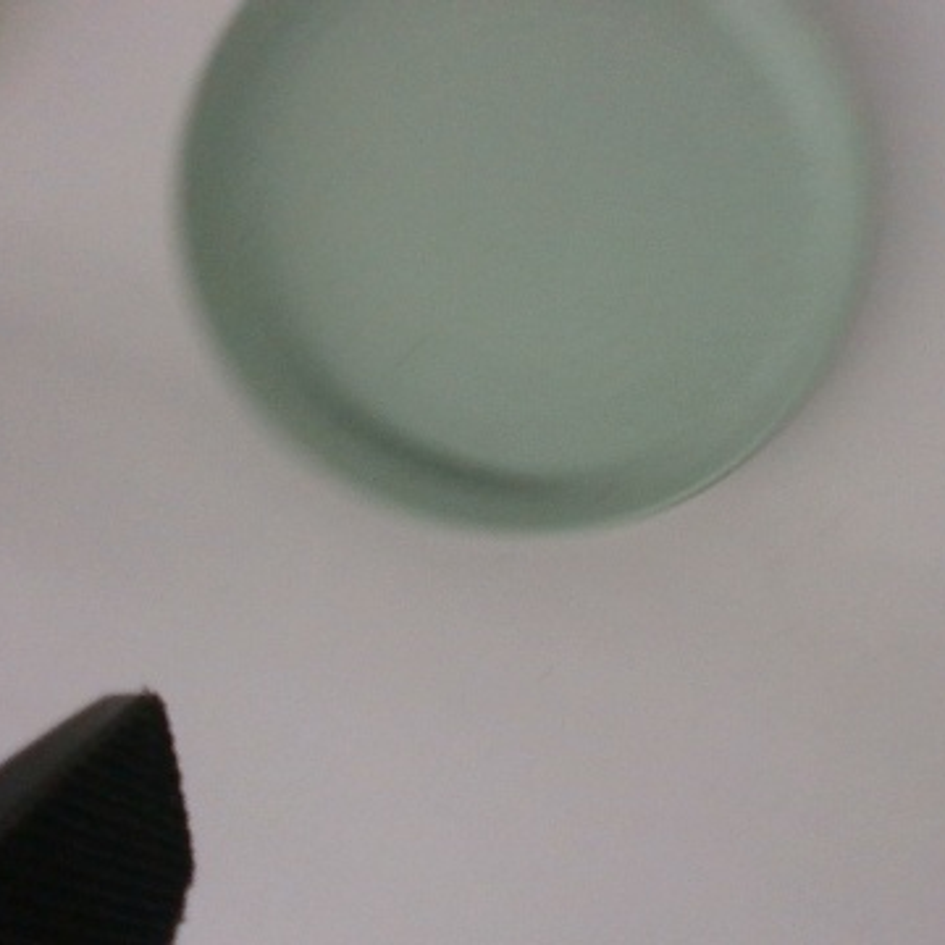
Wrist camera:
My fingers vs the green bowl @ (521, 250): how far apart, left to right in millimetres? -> 29 mm left
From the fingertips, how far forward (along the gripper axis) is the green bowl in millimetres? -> 225 mm
